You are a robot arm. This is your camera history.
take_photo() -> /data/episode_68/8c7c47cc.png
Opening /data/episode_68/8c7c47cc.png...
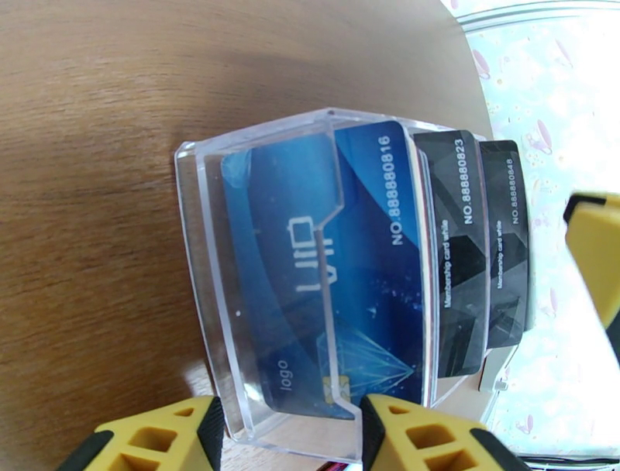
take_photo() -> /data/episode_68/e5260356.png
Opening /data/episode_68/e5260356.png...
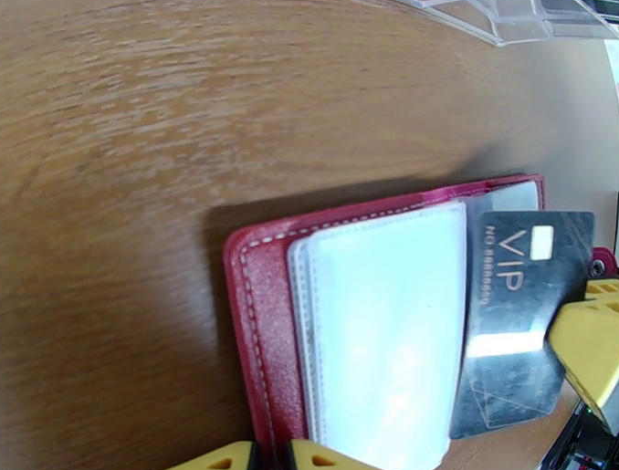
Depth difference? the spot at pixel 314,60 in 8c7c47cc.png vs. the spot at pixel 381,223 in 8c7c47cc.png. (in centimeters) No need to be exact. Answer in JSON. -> {"result_cm": 6}
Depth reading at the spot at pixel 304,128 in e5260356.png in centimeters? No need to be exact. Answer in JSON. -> {"result_cm": 9}
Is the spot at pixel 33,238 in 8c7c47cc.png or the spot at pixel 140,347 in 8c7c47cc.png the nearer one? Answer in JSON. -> {"result": "spot at pixel 33,238 in 8c7c47cc.png"}
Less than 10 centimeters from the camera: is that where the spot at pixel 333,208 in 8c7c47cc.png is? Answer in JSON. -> {"result": true}
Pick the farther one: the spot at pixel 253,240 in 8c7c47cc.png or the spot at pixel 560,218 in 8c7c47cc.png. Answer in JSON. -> {"result": "spot at pixel 560,218 in 8c7c47cc.png"}
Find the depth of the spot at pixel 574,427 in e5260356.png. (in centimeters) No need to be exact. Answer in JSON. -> {"result_cm": 29}
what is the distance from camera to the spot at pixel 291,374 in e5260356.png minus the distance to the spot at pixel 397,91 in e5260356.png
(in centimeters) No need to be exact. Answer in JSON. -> {"result_cm": -2}
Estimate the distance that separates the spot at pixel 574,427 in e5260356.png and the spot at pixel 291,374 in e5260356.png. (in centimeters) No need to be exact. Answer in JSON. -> {"result_cm": 40}
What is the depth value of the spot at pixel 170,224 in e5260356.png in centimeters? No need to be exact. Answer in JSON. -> {"result_cm": 7}
